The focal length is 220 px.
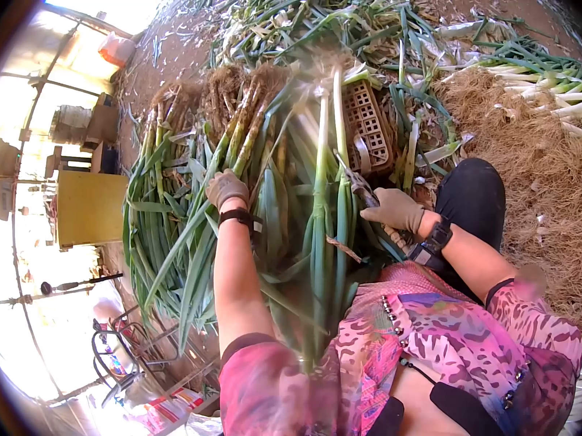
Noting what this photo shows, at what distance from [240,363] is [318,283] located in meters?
0.276

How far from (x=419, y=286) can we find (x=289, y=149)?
50.1 centimetres

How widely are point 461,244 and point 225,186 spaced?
0.476 metres

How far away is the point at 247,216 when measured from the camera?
43.2 centimetres

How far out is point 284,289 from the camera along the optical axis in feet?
1.590

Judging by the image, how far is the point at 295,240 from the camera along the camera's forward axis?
59.8 centimetres

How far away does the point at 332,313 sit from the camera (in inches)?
16.74

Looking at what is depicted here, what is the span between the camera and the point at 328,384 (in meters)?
0.187

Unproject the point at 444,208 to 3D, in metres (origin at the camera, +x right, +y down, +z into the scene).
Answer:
(0.320, -0.021, 0.388)

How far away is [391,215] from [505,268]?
239mm

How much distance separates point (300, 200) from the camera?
608 millimetres

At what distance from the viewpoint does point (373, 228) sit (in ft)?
1.868

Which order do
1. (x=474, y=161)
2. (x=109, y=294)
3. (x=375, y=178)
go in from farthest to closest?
(x=109, y=294)
(x=375, y=178)
(x=474, y=161)

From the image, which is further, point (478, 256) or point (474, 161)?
point (474, 161)

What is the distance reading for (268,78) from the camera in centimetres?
65.7

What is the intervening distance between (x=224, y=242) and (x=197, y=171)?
1.293 feet

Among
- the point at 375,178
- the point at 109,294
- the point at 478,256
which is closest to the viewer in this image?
the point at 478,256

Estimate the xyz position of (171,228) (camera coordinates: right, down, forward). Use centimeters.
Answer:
(-42.1, 3.7, 70.9)

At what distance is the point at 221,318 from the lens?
294 mm

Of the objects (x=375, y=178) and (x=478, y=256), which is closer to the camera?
(x=478, y=256)

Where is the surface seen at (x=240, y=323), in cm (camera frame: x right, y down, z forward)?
(-7.2, 14.5, 28.0)

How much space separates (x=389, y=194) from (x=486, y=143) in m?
0.576

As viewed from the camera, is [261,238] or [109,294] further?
[109,294]
